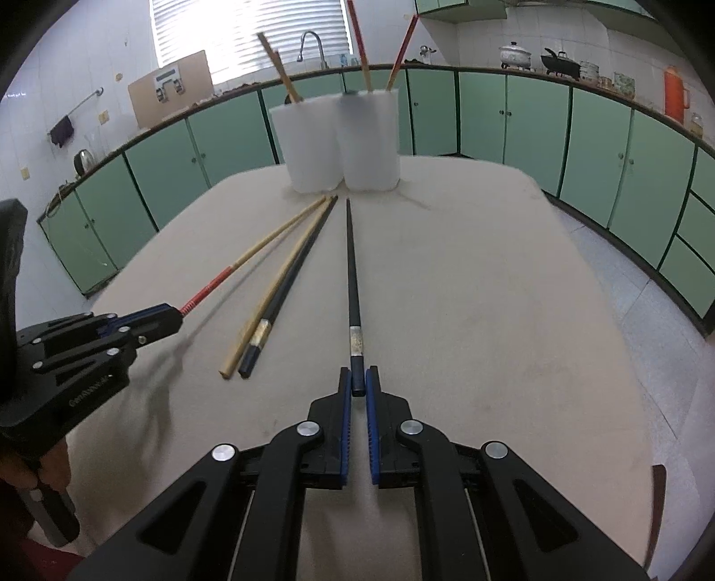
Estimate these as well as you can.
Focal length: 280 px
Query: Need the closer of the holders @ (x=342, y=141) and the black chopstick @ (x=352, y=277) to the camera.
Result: The black chopstick
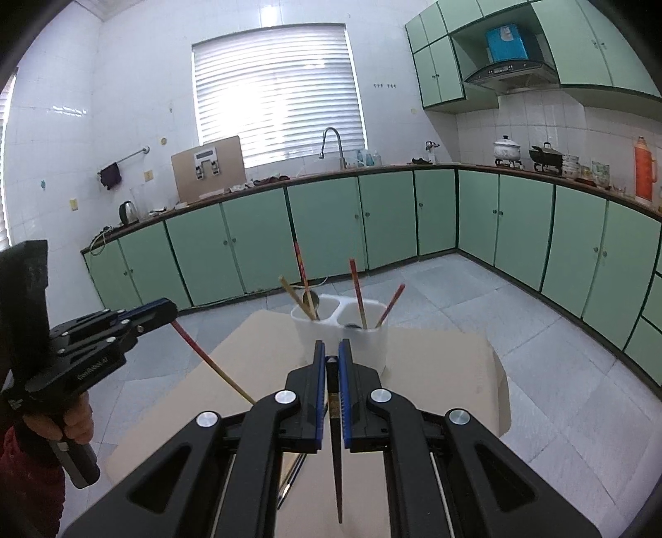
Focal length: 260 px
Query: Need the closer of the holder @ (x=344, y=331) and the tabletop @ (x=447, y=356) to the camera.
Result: The holder
